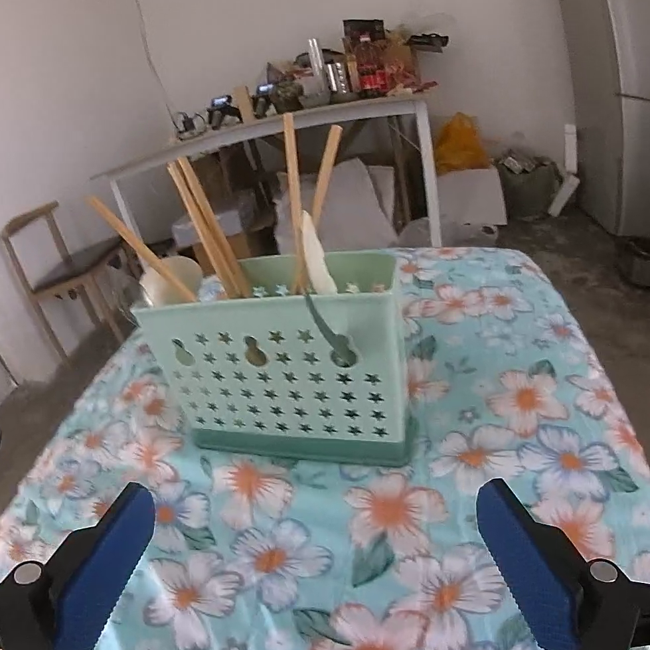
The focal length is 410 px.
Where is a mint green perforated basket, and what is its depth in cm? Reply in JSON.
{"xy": [265, 375], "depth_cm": 26.6}
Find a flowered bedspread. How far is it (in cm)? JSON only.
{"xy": [316, 630], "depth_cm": 19.5}
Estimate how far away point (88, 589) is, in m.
0.066
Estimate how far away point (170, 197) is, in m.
2.283
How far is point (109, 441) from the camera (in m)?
0.340
